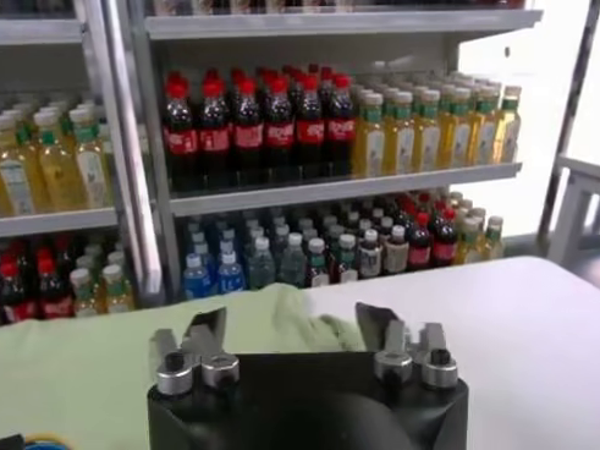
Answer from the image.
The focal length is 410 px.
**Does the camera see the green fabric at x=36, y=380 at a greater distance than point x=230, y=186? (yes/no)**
no

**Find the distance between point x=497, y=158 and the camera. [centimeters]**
Roughly 104.5 cm from the viewpoint.

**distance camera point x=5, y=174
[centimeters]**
The depth is 77.2 cm.

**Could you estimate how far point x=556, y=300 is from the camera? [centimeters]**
Roughly 39.2 cm from the viewpoint.

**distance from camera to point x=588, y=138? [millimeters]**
1892 mm or so.

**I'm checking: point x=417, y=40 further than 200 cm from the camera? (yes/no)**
no

